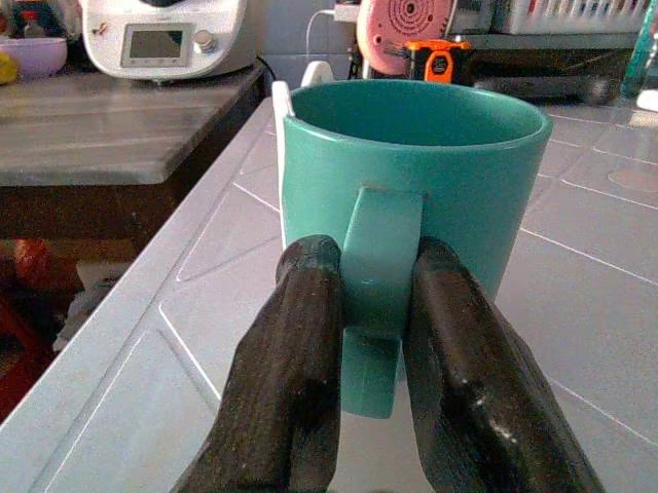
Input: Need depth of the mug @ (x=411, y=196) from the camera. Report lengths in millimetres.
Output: 95 millimetres.
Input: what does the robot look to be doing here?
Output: It's gripping a green mug by its handle on a counter.
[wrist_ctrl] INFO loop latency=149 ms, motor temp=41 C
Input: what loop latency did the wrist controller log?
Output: 149 ms
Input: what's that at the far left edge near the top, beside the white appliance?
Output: a light purple bowl
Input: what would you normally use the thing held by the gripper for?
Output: holding drinks
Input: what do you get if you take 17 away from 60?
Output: 60 minus 17 is 43.
